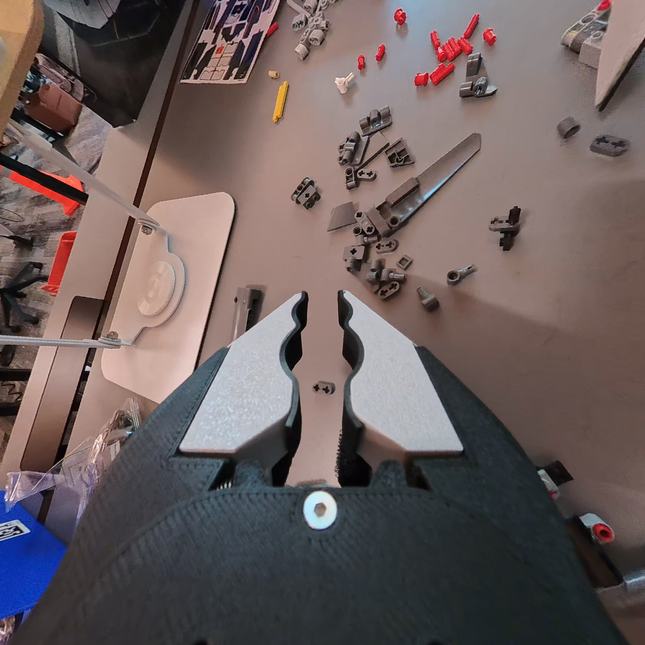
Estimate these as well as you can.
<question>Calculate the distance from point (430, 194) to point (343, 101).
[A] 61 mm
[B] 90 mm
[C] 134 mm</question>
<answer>C</answer>
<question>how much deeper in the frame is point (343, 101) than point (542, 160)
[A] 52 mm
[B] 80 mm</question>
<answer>B</answer>
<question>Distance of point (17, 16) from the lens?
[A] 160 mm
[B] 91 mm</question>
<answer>A</answer>
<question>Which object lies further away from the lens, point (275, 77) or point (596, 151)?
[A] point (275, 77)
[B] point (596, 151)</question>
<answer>A</answer>
